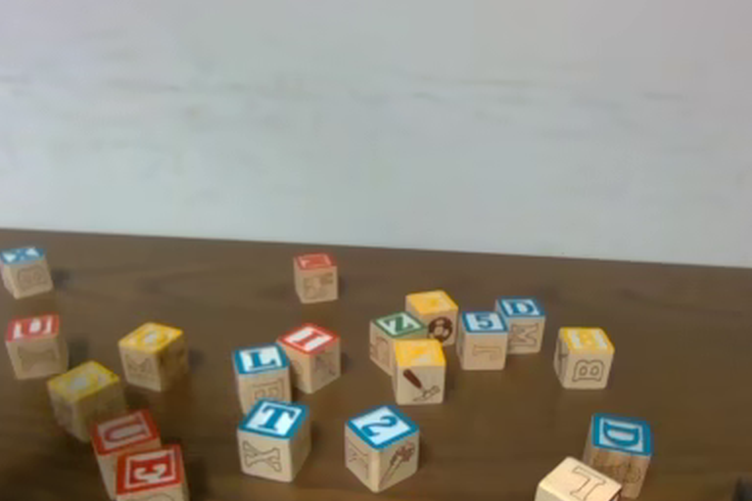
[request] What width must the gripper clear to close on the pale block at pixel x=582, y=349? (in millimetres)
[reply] 36mm.
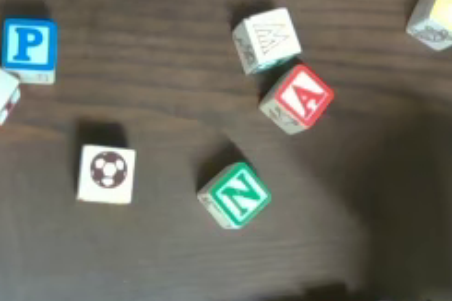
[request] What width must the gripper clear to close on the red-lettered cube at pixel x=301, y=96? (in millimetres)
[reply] 39mm.
